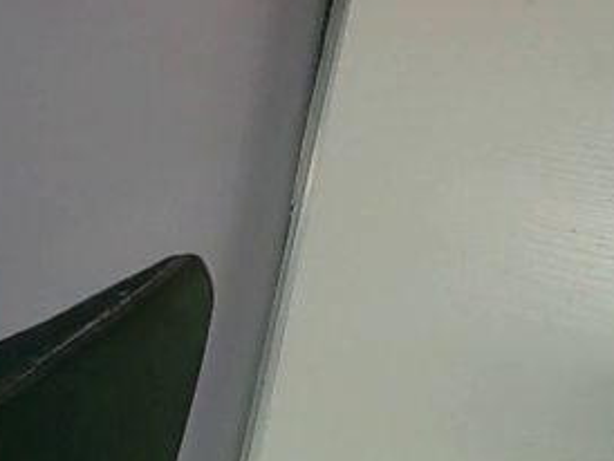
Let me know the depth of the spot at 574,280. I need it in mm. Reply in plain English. Relative to the camera, the spot at 574,280 sits at a depth of 402 mm.
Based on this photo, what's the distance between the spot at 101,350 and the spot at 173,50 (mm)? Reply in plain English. The distance of the spot at 101,350 from the spot at 173,50 is about 303 mm.
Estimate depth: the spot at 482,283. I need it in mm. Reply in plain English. Measured from the camera, the spot at 482,283 is 424 mm away.
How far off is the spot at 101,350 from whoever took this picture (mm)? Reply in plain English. Seen from the camera, the spot at 101,350 lies at a depth of 117 mm.
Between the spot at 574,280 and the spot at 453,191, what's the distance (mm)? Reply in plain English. Measured in 3D, the distance from the spot at 574,280 to the spot at 453,191 is 76 mm.
